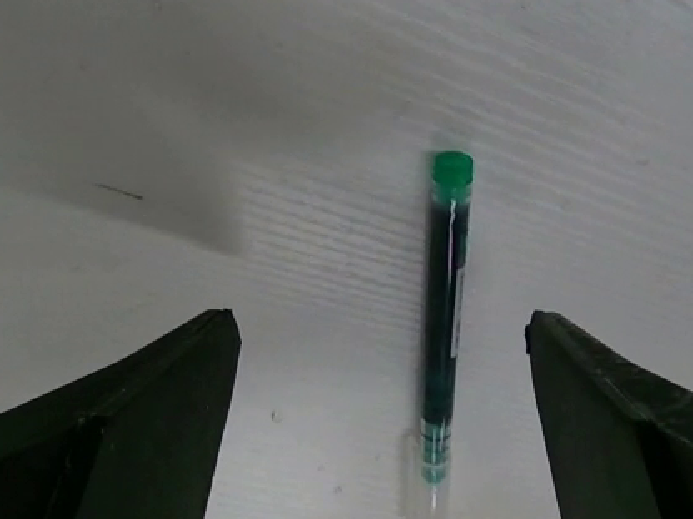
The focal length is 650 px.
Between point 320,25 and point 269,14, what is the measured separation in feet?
0.035

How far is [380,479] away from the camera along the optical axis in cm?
21.8

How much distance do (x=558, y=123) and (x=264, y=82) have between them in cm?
6.9

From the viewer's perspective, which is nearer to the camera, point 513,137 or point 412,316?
point 513,137

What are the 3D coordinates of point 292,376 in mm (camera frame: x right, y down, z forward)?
(-15, 34, 190)

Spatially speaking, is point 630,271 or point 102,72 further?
point 630,271

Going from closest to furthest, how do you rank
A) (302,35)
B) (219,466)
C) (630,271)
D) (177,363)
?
(177,363) < (302,35) < (630,271) < (219,466)

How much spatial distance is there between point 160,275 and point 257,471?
79 mm

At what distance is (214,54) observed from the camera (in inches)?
5.45

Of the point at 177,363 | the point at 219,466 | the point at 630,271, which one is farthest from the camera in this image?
the point at 219,466

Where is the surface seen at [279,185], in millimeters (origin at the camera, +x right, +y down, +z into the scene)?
(-16, -17, 156)

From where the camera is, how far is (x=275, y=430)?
201 millimetres

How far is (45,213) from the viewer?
0.157 metres

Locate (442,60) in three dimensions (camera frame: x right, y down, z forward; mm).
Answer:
(21, -44, 142)

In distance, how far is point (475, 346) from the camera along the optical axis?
7.41 inches

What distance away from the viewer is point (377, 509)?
227 millimetres

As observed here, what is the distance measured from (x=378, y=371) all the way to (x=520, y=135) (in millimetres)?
80

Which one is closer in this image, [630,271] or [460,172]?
[460,172]

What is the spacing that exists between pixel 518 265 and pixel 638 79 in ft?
0.184

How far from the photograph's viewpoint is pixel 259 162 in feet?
0.500

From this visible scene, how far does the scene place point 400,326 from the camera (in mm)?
182

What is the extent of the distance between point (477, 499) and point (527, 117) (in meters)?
0.143

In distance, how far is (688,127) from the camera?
153mm
